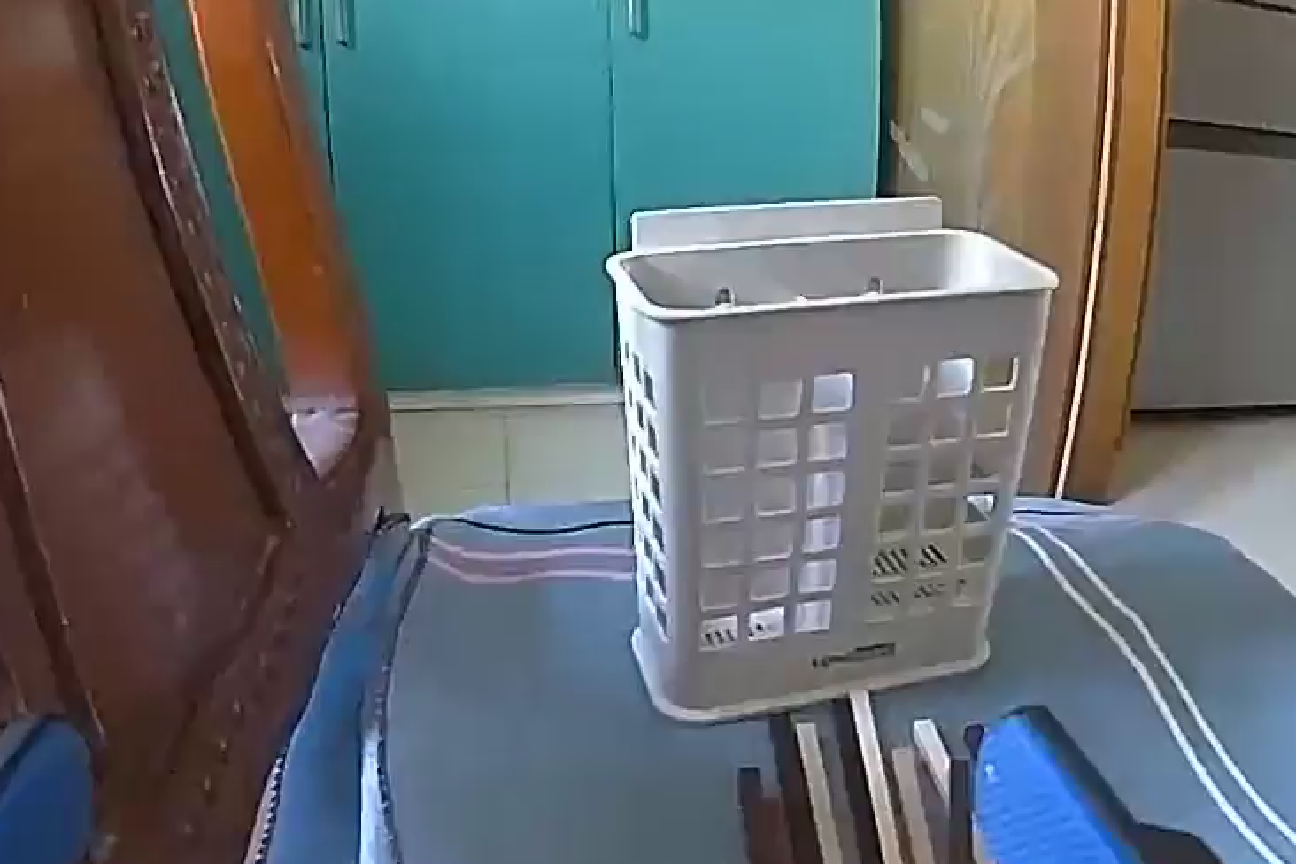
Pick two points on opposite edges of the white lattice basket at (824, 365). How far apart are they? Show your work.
Actual span ~ 18.0 cm
Opposite edges: (826, 204), (860, 686)
Apparent span = sqrt((860 - 826)**2 + (686 - 204)**2) = 483 px
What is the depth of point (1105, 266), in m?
1.040
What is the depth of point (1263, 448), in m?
1.546
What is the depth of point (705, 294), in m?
0.387
